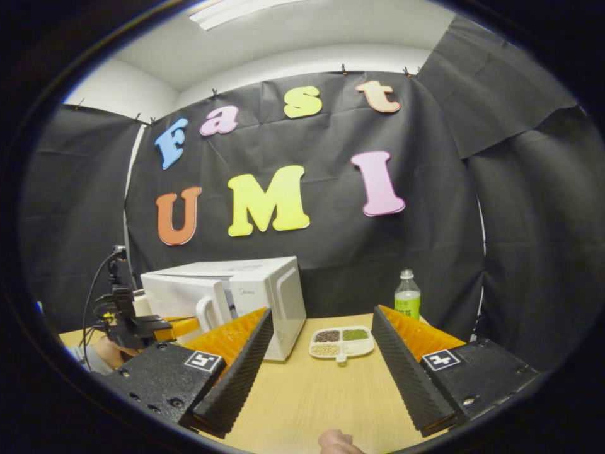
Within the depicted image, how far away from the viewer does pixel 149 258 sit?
0.884m

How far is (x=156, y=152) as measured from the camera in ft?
3.127

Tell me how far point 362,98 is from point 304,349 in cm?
118.5

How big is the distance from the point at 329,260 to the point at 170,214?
0.824m

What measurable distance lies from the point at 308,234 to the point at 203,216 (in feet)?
1.632

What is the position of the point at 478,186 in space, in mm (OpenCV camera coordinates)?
(731, -198, 594)

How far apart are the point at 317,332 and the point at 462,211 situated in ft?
2.570

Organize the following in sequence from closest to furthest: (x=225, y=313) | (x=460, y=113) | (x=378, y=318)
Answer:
(x=378, y=318), (x=225, y=313), (x=460, y=113)

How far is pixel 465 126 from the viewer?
1.833ft

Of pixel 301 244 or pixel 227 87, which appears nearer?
pixel 301 244

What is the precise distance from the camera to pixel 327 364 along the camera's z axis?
355 mm

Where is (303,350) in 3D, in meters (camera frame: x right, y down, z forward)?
(-0.003, 0.357, 0.427)

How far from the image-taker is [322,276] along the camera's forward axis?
758mm

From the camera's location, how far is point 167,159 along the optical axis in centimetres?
93.6

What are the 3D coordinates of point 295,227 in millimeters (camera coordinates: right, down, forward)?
(-26, 4, 798)

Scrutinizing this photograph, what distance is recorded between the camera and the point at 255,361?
9.1 centimetres

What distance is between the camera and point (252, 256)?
0.814 meters

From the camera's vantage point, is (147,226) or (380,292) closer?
(380,292)

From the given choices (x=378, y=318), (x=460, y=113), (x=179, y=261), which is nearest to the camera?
(x=378, y=318)

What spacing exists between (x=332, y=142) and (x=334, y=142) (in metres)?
0.012

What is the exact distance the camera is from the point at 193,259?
852 millimetres

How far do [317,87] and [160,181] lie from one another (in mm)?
1046
